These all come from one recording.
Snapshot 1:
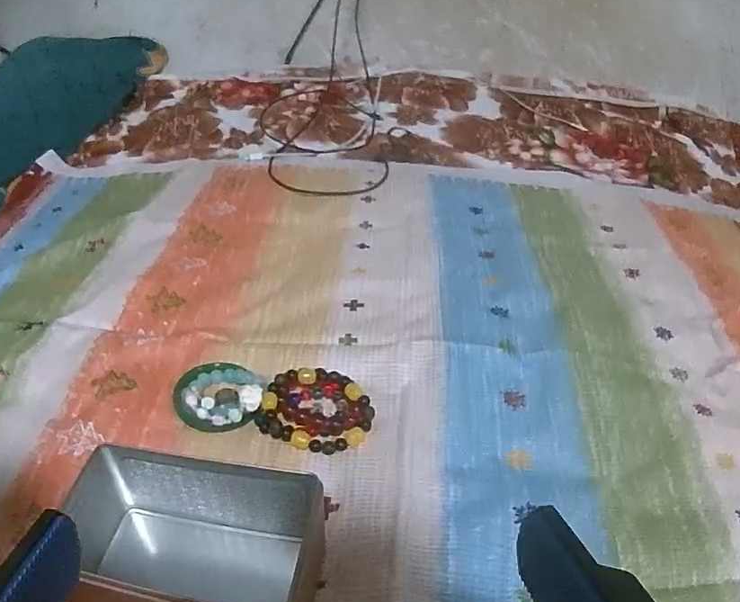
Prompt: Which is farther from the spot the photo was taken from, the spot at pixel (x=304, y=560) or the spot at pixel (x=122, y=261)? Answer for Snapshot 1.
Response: the spot at pixel (x=122, y=261)

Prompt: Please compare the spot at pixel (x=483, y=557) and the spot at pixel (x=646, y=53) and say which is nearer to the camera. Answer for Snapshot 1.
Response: the spot at pixel (x=483, y=557)

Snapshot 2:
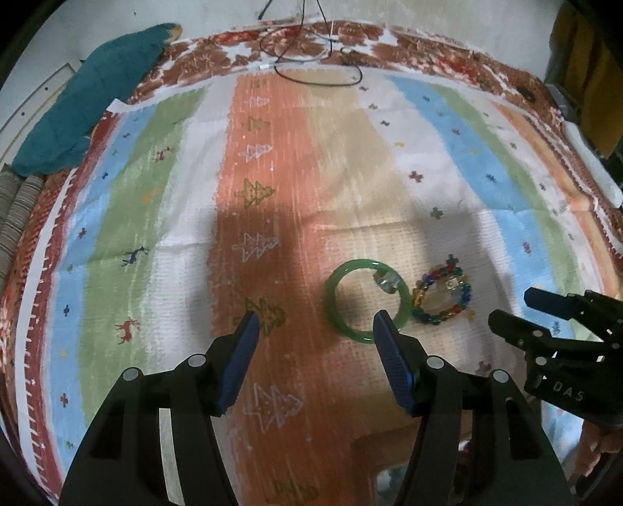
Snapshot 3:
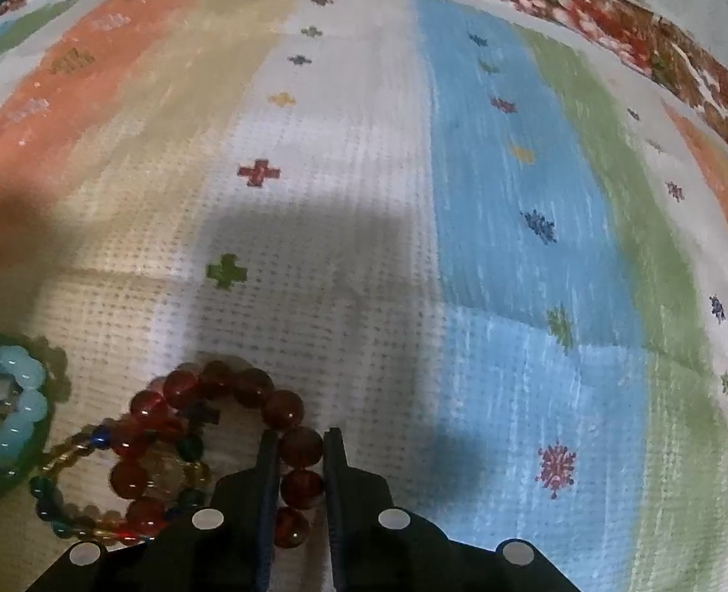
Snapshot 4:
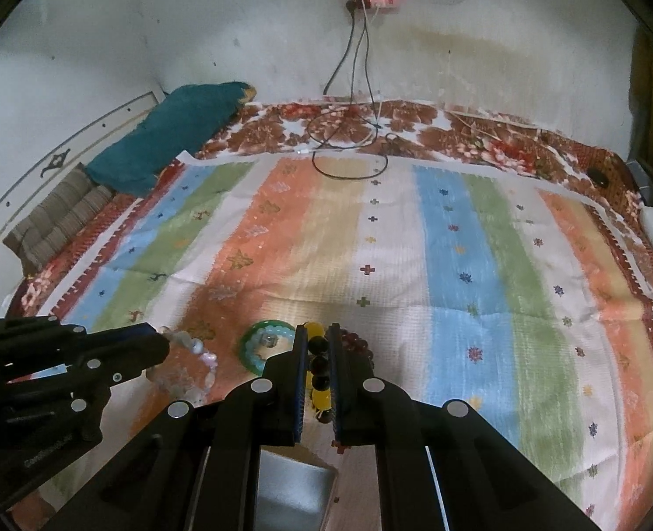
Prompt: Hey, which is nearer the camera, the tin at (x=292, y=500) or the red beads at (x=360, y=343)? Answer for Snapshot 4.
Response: the tin

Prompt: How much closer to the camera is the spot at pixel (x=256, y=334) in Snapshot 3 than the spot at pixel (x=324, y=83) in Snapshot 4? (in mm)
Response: 656 millimetres

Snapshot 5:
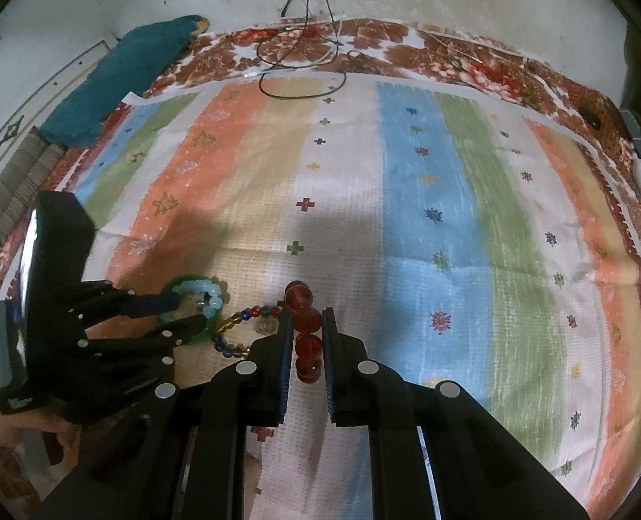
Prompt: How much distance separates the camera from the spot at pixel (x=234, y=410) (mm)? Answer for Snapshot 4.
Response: 64 millimetres

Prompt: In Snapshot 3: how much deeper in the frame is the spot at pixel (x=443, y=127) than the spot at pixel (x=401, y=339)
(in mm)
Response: 71 millimetres

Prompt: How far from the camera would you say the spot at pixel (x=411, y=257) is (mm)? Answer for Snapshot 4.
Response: 377 millimetres

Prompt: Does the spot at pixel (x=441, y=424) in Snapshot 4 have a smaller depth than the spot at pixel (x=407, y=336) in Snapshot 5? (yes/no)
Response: yes

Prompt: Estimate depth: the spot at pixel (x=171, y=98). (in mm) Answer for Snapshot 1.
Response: 1035 millimetres

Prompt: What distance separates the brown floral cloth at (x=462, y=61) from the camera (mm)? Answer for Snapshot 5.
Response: 458 millimetres

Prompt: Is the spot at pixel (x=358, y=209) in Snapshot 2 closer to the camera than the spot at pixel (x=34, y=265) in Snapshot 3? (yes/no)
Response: no

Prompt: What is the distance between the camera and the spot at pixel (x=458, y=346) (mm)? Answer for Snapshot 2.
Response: 178 millimetres

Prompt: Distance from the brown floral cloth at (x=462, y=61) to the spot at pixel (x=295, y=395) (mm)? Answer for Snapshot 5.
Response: 777 millimetres

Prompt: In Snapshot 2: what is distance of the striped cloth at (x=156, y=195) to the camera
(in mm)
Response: 236 millimetres

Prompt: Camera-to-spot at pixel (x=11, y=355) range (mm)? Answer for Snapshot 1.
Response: 451 millimetres

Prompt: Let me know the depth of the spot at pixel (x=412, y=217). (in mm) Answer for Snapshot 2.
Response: 233 millimetres

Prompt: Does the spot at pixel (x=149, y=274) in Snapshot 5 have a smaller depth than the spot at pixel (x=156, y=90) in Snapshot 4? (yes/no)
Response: yes

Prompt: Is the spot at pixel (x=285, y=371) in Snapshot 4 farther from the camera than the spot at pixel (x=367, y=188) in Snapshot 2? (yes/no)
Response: no

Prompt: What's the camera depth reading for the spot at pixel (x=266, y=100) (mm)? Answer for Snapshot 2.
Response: 324 millimetres

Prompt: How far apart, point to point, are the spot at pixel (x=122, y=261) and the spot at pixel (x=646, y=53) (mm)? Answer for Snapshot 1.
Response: 1063 millimetres

